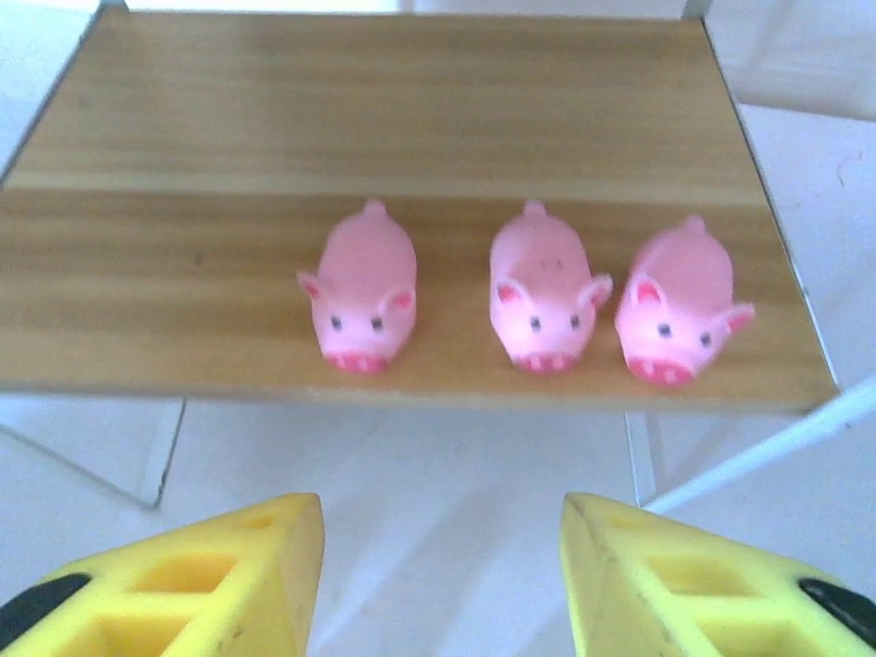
Q: Seen from the camera, does reaching the pink pig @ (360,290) from its left put the hand between the pink rounded toy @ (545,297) and the pink pig?
A: no
Q: To widen the gap between the pink pig and the pink rounded toy by moving only the pink pig, should it be shoved left or right in the image?
A: left
